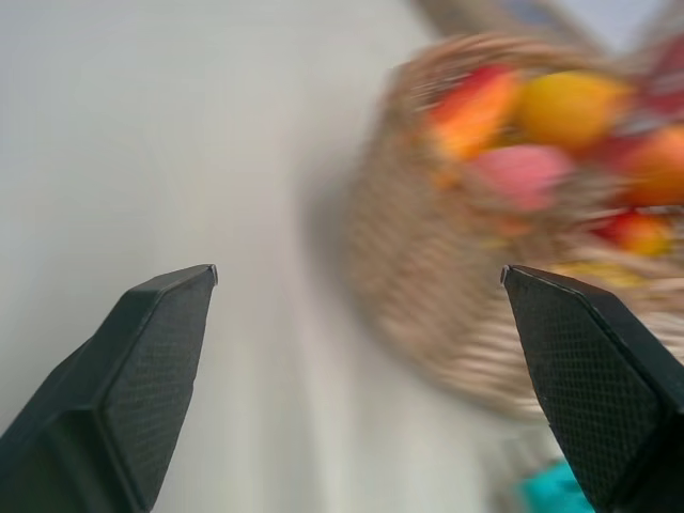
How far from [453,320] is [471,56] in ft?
0.515

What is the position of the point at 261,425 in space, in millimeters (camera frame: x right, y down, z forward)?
(-34, 78, 192)

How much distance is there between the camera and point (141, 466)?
0.064m

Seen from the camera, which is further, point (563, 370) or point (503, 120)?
point (503, 120)

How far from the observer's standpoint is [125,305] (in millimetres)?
71

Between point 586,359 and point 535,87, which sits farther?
point 535,87

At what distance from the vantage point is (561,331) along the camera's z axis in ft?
0.257

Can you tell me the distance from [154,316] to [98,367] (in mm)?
12

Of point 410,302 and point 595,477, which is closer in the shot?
point 595,477

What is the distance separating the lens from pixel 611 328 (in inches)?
2.62

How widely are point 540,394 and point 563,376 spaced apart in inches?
0.42

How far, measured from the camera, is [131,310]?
0.069m

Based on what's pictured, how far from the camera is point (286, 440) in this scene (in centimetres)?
19.1

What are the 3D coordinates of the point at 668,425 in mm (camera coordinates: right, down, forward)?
(46, 24, 58)

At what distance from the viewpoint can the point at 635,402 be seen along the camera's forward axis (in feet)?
0.198

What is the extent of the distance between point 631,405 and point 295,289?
192mm

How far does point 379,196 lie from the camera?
0.198 m

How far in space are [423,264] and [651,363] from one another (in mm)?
122

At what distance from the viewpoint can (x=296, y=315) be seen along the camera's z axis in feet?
0.757

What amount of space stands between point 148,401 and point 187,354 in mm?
18

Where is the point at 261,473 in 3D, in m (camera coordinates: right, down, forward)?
(-0.032, 0.093, 0.179)
